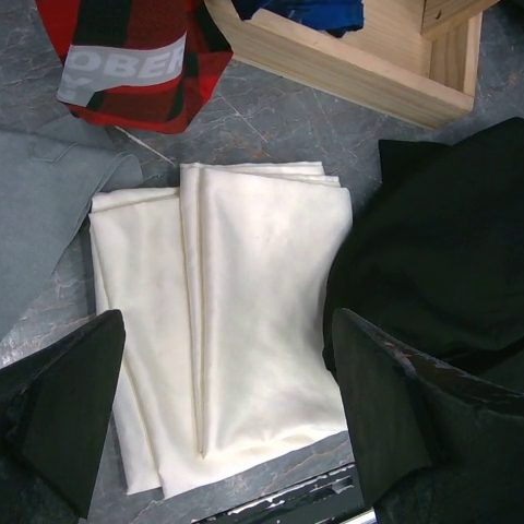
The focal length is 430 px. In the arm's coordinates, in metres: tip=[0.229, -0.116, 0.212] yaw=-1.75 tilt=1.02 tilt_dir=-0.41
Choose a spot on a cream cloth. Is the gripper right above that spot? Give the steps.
Cream cloth: pixel (226, 305)
Spot straight below the gripper: (145, 310)
Offset right in the image ≈ 0.063 m
Offset up in the image ≈ 0.003 m
Image right, in the arm's axes = (cos(yaw), sin(yaw)) = (cos(-1.75), sin(-1.75)) = (-0.178, -0.984)
Image up, in the arm's axes = (-sin(yaw), cos(yaw)) = (0.984, -0.178)
Move = offset right × image right + offset up × image up = 0.063 × (-0.178, -0.984) + 0.003 × (0.984, -0.178) = (-0.008, -0.063) m
Goal = tip + move = (0.229, -0.116) + (-0.008, -0.063) = (0.221, -0.179) m
Length of the move = √((-0.008)² + (-0.063)²) = 0.064 m
Lined up (within 0.02 m)? 0.064 ≥ 0.02, so no
